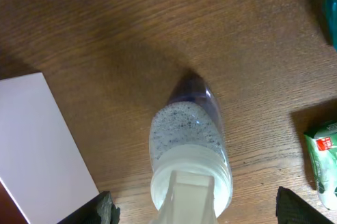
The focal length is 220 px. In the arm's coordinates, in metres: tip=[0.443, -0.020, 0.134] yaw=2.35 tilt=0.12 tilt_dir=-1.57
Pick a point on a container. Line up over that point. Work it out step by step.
Container: pixel (25, 143)
Spot straight below the gripper: (198, 110)
Offset right in the picture ≈ -0.147 m
Offset up in the picture ≈ -0.016 m
Picture right, in the arm's axes = (cos(yaw), sin(yaw)) = (cos(2.35), sin(2.35)) = (-0.703, 0.711)
Picture up, in the arm's axes = (-sin(yaw), cos(yaw)) = (-0.711, -0.703)
Move = offset right × picture right + offset up × picture up = -0.147 × (-0.703, 0.711) + (-0.016) × (-0.711, -0.703) = (0.115, -0.093) m
New position = tip + move = (0.443, -0.020) + (0.115, -0.093) = (0.558, -0.113) m
Distance to move = √(0.115² + (-0.093)²) = 0.148 m
Lined up before moving (within 0.02 m)? 0.148 ≥ 0.02, so no
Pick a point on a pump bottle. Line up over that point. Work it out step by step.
Pump bottle: pixel (188, 136)
Spot straight below the gripper: (198, 110)
Offset right in the picture ≈ -0.002 m
Offset up in the picture ≈ 0.017 m (measured parallel to the ground, though from here the point appears below the landing spot)
Picture right, in the arm's axes = (cos(yaw), sin(yaw)) = (cos(2.35), sin(2.35)) = (-0.703, 0.711)
Picture up, in the arm's axes = (-sin(yaw), cos(yaw)) = (-0.711, -0.703)
Move = offset right × picture right + offset up × picture up = -0.002 × (-0.703, 0.711) + 0.017 × (-0.711, -0.703) = (-0.011, -0.013) m
New position = tip + move = (0.443, -0.020) + (-0.011, -0.013) = (0.432, -0.033) m
Distance to move = √((-0.011)² + (-0.013)²) = 0.017 m
Lined up before moving (within 0.02 m)? 0.017 < 0.02, so yes
